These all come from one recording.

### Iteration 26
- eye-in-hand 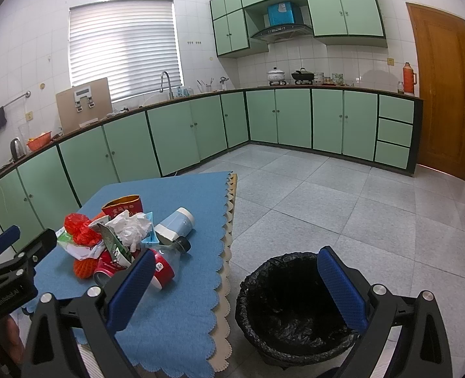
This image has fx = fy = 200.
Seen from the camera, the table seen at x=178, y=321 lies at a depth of 0.8 feet.

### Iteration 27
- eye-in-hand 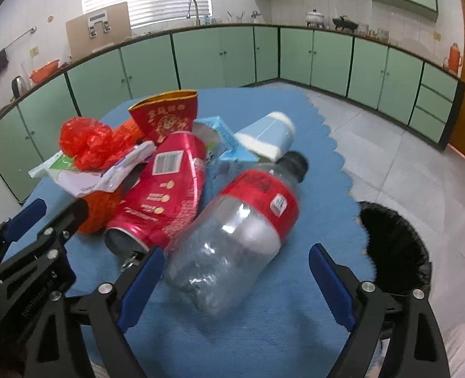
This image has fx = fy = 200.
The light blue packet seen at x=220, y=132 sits 0.7 feet from the camera.
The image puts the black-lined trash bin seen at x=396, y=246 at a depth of 1.3 feet.

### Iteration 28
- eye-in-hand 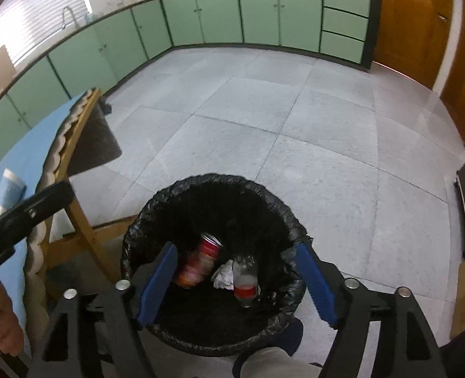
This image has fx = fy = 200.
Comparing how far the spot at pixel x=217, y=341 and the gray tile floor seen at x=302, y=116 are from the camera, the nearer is the spot at pixel x=217, y=341.
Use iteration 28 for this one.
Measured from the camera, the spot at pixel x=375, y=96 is 3.4 feet away.
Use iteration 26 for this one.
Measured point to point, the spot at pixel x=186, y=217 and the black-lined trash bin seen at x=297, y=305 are 1.6 feet apart.
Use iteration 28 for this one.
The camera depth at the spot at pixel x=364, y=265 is 1.7 feet.
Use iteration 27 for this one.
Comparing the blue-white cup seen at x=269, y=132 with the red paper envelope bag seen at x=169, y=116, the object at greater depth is the red paper envelope bag.
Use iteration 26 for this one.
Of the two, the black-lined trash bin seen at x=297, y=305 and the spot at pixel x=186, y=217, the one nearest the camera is the spot at pixel x=186, y=217.
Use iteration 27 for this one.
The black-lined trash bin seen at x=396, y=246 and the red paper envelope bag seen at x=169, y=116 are 2.0 feet apart.
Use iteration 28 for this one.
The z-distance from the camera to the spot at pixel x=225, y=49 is 5.5 feet.
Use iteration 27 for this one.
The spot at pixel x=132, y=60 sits 3.8 feet from the camera.
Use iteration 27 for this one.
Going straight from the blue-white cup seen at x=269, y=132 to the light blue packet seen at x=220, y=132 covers 0.2 feet.
